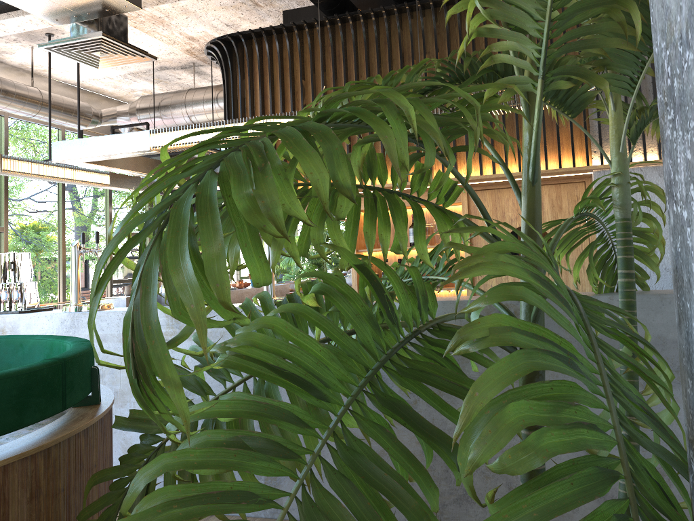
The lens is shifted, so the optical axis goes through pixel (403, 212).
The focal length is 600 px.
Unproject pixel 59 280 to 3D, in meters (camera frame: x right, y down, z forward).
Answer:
(-5.25, 1.04, 9.15)

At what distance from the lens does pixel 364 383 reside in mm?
1364

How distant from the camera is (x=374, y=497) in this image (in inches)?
47.7

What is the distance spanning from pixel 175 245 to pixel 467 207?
14.7 ft

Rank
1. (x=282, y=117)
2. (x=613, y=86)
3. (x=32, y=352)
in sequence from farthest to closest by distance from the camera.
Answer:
(x=32, y=352)
(x=613, y=86)
(x=282, y=117)

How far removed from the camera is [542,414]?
85cm

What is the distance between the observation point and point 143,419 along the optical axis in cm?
179

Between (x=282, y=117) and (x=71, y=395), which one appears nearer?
(x=282, y=117)

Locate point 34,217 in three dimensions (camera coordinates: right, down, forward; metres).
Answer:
(-5.42, 0.07, 8.81)

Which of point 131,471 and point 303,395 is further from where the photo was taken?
point 131,471

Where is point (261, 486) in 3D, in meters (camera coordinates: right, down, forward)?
(-0.27, 0.52, 1.14)

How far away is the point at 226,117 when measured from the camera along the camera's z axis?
5541 millimetres

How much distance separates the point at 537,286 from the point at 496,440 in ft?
1.01

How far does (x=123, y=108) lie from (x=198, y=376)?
7979 millimetres

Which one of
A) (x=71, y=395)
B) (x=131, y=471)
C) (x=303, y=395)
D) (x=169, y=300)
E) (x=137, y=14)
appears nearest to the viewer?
(x=169, y=300)

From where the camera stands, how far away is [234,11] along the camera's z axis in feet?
23.3

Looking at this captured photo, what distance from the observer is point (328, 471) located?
47.4 inches

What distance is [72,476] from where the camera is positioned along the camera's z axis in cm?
184

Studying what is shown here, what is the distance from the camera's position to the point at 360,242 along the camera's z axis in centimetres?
566

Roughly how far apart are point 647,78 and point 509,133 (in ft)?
3.53

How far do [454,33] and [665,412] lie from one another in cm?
412

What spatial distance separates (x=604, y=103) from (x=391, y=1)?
12.2ft

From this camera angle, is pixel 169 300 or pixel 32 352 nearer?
pixel 169 300
